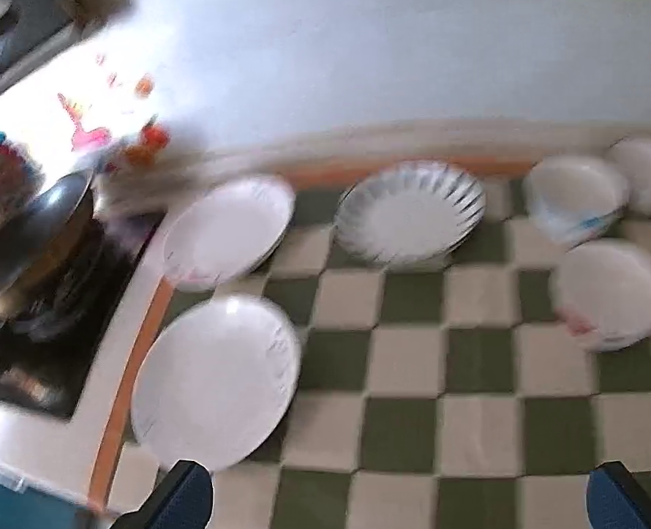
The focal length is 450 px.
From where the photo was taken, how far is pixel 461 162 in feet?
2.318

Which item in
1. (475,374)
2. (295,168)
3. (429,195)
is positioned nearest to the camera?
(475,374)

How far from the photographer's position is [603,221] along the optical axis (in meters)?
0.488

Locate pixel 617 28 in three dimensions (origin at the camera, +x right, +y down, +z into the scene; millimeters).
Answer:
(392, -366, 489)

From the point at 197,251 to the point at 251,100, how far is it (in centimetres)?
27.2

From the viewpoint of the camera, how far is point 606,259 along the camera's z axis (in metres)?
0.469

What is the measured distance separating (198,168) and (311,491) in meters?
0.659

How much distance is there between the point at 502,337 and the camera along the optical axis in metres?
0.485

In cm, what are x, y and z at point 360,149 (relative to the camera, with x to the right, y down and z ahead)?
(5.6, -19.9, 76.1)

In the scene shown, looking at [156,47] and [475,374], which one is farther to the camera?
[156,47]

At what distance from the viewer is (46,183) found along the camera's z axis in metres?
0.995

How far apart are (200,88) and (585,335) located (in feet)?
2.336

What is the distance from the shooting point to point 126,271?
2.589ft

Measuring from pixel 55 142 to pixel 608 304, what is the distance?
1108mm

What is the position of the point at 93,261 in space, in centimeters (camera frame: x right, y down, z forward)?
(-45.4, -2.2, 79.8)

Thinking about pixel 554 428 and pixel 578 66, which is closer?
pixel 554 428

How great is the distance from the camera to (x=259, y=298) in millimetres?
641

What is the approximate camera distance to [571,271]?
479mm

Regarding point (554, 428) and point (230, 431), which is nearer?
point (554, 428)

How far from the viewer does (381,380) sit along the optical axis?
19.59 inches

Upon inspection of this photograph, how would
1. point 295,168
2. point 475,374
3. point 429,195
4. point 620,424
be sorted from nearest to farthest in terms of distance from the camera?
1. point 620,424
2. point 475,374
3. point 429,195
4. point 295,168

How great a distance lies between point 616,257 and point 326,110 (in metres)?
0.499

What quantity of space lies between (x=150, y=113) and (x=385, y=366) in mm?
655
